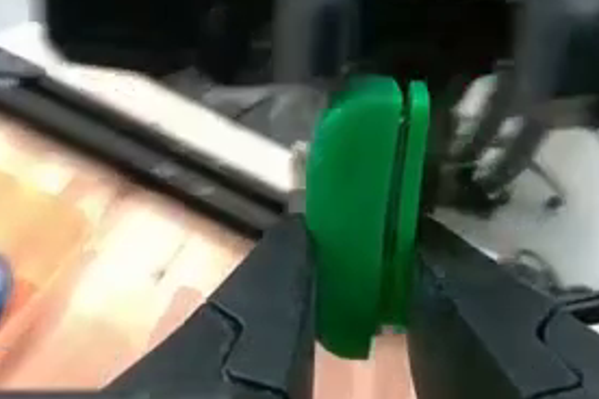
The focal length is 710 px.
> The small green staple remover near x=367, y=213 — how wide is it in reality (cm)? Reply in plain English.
A gripper closing on the small green staple remover near x=367, y=213 needs an opening of about 1.5 cm.
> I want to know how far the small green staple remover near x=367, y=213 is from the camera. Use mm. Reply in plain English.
Along the camera's viewing axis, the small green staple remover near x=367, y=213 is 94 mm out.
